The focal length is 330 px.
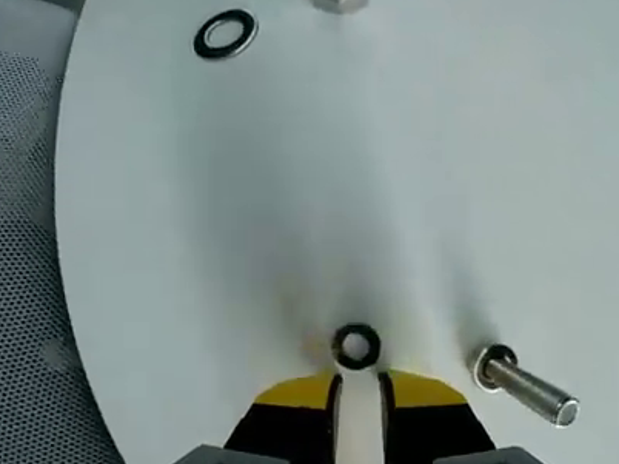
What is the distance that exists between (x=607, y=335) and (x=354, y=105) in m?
0.167

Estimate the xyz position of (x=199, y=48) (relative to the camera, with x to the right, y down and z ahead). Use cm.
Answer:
(-6.1, -9.6, 14.7)

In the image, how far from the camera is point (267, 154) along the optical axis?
13.4 cm

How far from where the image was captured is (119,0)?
0.168 m

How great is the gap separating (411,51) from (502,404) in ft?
0.547

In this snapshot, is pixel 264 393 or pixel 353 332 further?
pixel 353 332

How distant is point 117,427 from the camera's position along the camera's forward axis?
0.130m

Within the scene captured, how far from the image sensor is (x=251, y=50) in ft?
0.468

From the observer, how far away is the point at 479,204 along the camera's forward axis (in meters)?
0.120

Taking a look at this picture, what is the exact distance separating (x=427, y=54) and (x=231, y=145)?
0.100m

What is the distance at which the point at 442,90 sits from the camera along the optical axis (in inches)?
5.04

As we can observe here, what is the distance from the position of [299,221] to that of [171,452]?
0.131 m

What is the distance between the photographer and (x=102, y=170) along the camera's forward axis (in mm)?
146

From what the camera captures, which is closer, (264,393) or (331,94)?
(264,393)

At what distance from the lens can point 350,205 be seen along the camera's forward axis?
0.416 feet

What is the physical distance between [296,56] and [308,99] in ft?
0.086

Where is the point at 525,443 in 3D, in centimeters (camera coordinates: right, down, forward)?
(9.7, 10.1, 10.4)

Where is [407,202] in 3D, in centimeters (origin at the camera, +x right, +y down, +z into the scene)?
(3.8, -1.2, 12.4)

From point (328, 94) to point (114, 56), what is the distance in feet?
0.476

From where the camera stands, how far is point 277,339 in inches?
4.90
